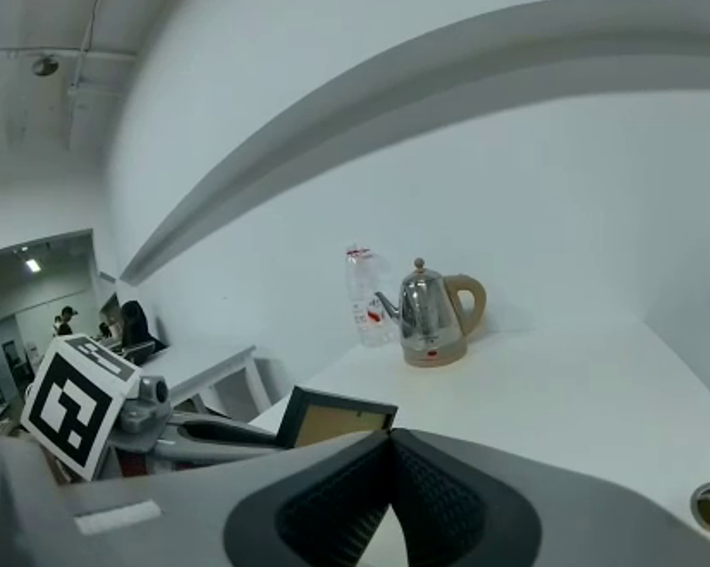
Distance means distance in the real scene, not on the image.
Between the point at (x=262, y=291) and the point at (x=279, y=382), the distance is 44.9cm.
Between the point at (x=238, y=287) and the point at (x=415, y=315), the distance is 91.3cm.
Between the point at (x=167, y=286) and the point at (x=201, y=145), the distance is 125.7cm.
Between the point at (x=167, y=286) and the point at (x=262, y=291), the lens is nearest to the point at (x=262, y=291).
